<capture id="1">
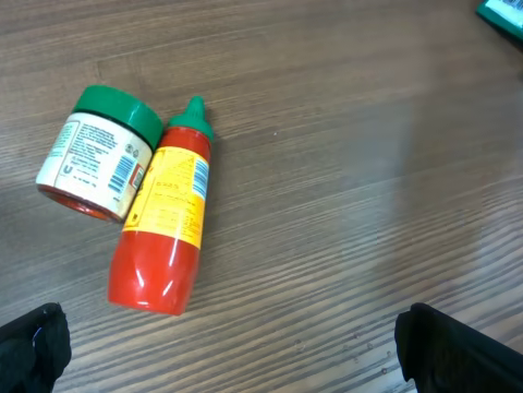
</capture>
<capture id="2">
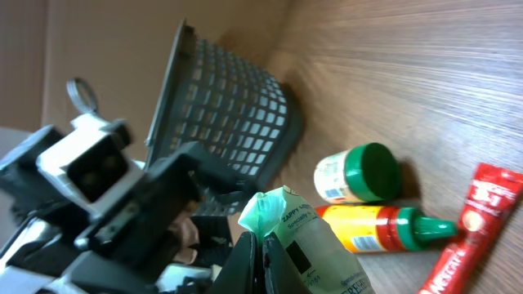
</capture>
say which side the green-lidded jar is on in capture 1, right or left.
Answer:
left
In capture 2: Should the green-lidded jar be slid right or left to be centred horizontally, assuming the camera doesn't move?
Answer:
left
